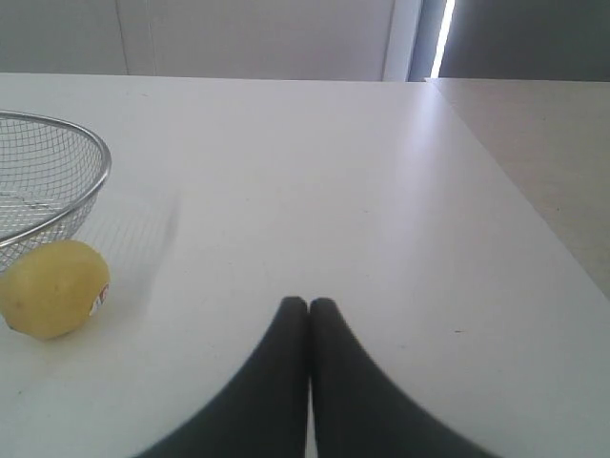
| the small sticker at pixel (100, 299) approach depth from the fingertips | 18.4 cm. |
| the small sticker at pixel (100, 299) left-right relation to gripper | Left. |
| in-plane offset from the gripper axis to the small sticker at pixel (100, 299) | 13.9 cm to the left, 9.7 cm down. |
